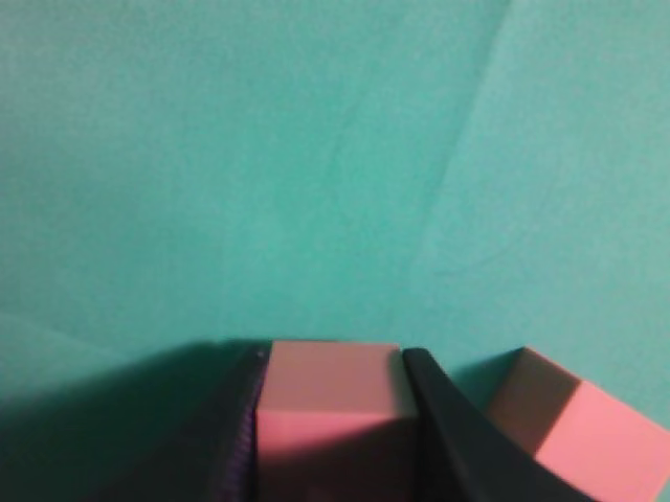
Which is the more distant of the held cube at (329, 392) and the point at (594, 318)?

point at (594, 318)

Estimate the distance between the camera and the point at (520, 430). Report lengths in inches. Just the number.

5.0

What's the distance to the point at (112, 367) from the camera position? Report lengths in inches. Just the number.

5.5

How much more distant than the point at (263, 431) is the point at (644, 247)? Report lengths in inches. Just the number.

2.0

How much distance separates the camera from the point at (520, 243)? Report lengths in inches. Just the number.

5.6

Is the point at (322, 198) less than 10 inches away from where the picture was taken? Reply YES or NO.

YES

Estimate the distance that separates the point at (520, 243) and the held cube at (329, 392). Report lengths in inches. Just the number.

2.9

In three-dimensional space, how far apart are the point at (322, 198) and the point at (263, 431)? Report lengths in inches. Just the number.

2.6

